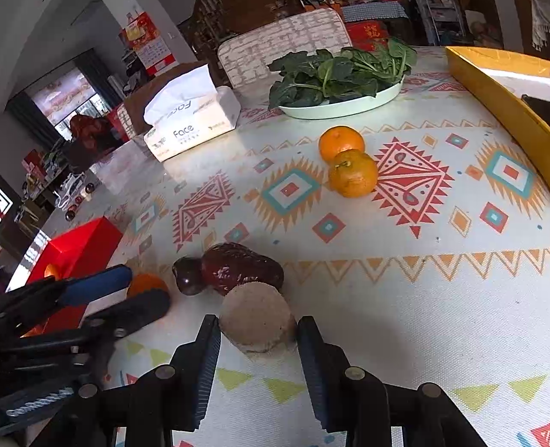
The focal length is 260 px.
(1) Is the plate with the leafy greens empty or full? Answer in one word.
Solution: Full
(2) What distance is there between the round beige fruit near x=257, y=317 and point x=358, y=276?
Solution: 2.4 in
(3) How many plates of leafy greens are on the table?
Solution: There is one plate of leafy greens.
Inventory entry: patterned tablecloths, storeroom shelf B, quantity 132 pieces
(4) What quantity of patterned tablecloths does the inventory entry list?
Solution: 132 pieces
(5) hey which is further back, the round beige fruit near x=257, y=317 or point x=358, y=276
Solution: point x=358, y=276
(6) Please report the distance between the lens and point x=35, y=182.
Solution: 115.0 in
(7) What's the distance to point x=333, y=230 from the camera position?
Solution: 6.5 in
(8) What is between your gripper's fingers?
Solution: A round beige fruit
